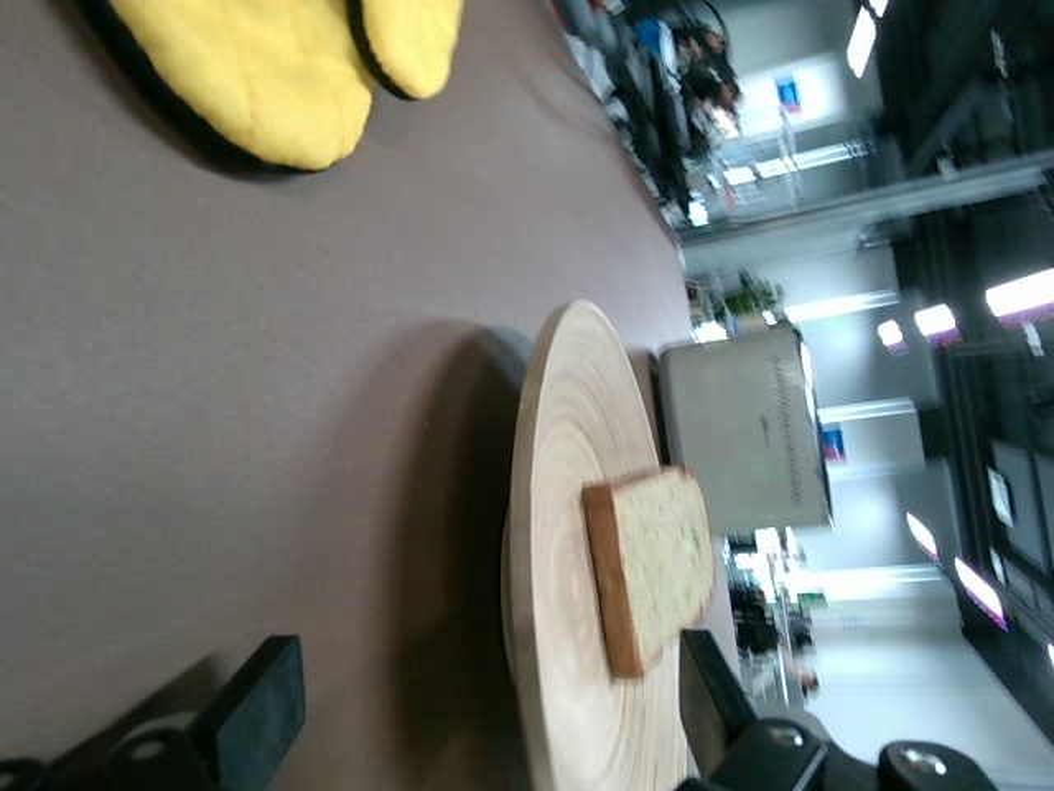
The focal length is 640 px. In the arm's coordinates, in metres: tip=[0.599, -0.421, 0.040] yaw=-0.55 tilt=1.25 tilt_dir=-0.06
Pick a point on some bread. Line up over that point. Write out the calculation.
Bread: at (657, 561)
Spot straight below the gripper: (343, 647)
Error right in the image ≈ 0.244 m
Error up in the image ≈ 0.050 m
Image right, in the arm's axes = (cos(yaw), sin(yaw)) = (cos(-0.55), sin(-0.55)) = (0.853, -0.523)
Image up, in the arm's axes = (-sin(yaw), cos(yaw)) = (0.523, 0.853)
Move = error right × image right + error up × image up = 0.244 × (0.853, -0.523) + 0.050 × (0.523, 0.853) = (0.234, -0.085) m
New position = tip + move = (0.599, -0.421) + (0.234, -0.085) = (0.833, -0.506) m
Distance to move = √(0.234² + (-0.085)²) = 0.249 m
Lined up to begin with (within 0.02 m)? 0.249 ≥ 0.02, so no
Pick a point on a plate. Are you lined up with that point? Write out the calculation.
Plate: at (552, 495)
Spot straight below the gripper: (343, 647)
Error right in the image ≈ 0.122 m
Error up in the image ≈ 0.068 m
Image right, in the arm's axes = (cos(yaw), sin(yaw)) = (cos(-0.55), sin(-0.55)) = (0.853, -0.523)
Image up, in the arm's axes = (-sin(yaw), cos(yaw)) = (0.523, 0.853)
Move = error right × image right + error up × image up = 0.122 × (0.853, -0.523) + 0.068 × (0.523, 0.853) = (0.140, -0.006) m
New position = tip + move = (0.599, -0.421) + (0.140, -0.006) = (0.739, -0.427) m
Distance to move = √(0.140² + (-0.006)²) = 0.140 m
Lined up (within 0.02 m)? 0.140 ≥ 0.02, so no
